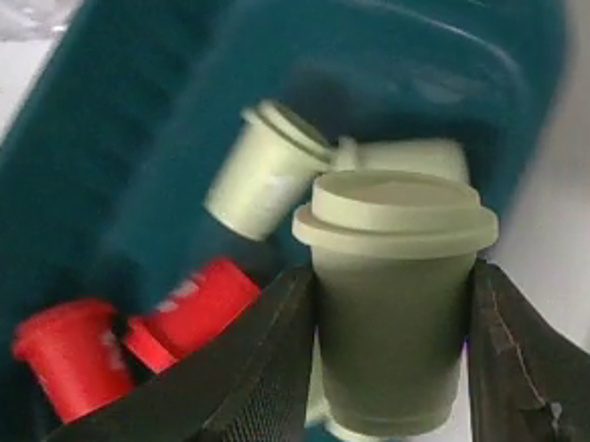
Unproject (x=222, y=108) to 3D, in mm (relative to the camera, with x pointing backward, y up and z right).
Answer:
(-325, 45, -29)

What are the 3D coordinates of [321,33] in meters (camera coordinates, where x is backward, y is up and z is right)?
(-0.315, 0.074, 0.011)

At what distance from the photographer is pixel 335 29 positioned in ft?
1.026

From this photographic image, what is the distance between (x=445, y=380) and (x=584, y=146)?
0.158 m

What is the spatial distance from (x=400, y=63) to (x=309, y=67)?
3.7cm

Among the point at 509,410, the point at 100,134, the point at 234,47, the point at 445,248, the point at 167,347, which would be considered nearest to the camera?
the point at 509,410

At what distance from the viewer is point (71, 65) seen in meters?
0.283

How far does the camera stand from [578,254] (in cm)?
26.4

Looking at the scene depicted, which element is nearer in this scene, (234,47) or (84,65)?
(84,65)

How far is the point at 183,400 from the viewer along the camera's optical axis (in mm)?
89

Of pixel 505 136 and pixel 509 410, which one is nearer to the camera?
pixel 509 410

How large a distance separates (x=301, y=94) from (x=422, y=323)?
0.190 m

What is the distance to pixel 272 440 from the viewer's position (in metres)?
0.114

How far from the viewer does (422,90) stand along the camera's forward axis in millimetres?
295

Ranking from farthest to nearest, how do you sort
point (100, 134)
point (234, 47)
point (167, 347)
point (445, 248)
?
point (234, 47) > point (100, 134) > point (167, 347) > point (445, 248)

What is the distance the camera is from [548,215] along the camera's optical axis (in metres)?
0.270

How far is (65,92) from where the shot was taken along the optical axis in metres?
0.285

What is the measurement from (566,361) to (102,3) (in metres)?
0.232

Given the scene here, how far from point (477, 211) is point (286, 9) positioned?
208 mm

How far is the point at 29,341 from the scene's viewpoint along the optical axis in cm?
29.2

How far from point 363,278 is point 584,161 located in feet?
0.543

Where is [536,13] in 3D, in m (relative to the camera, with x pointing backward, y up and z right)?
(-0.236, 0.064, 0.074)

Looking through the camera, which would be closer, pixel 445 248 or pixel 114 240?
pixel 445 248
